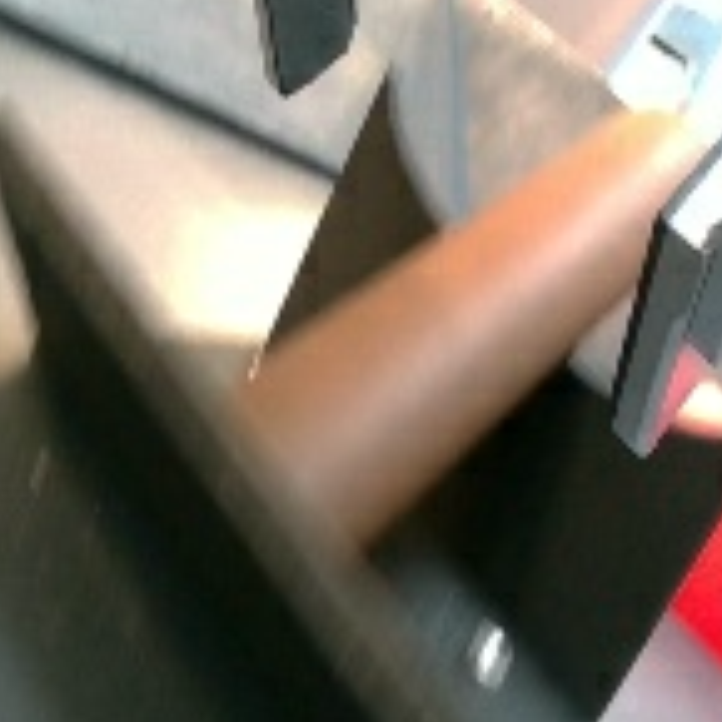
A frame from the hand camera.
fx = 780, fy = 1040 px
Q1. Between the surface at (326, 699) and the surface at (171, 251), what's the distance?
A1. 16.9 centimeters

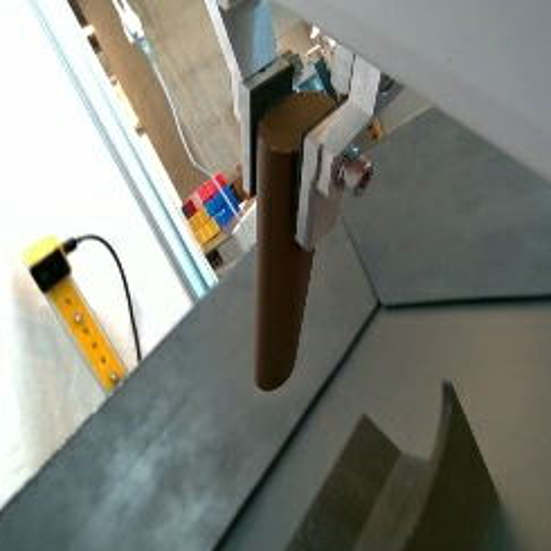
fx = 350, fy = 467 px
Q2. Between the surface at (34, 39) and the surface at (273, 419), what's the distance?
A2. 55.0 centimeters

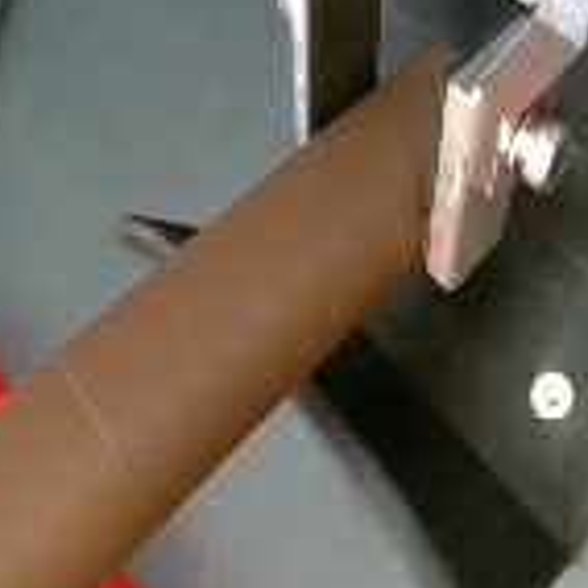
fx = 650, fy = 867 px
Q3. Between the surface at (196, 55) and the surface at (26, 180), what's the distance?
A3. 12.0 centimeters

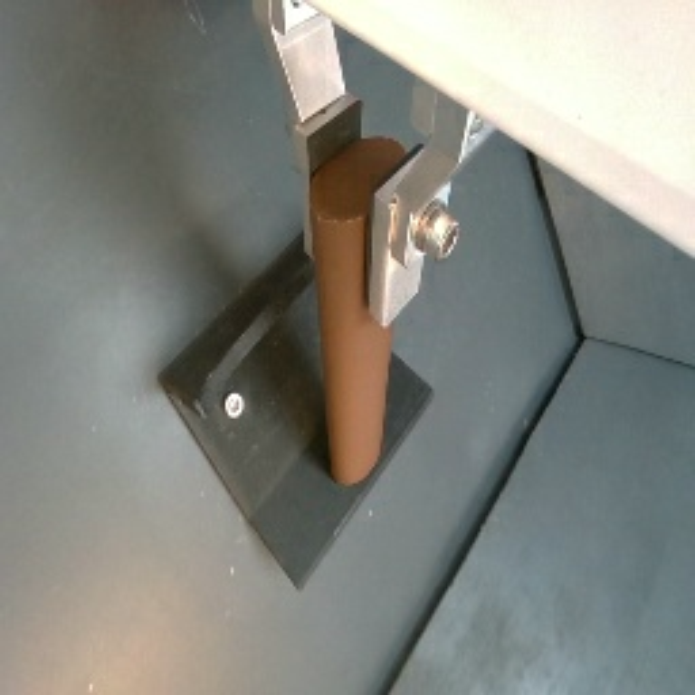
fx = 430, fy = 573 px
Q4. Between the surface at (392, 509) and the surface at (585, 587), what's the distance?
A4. 16.4 centimeters

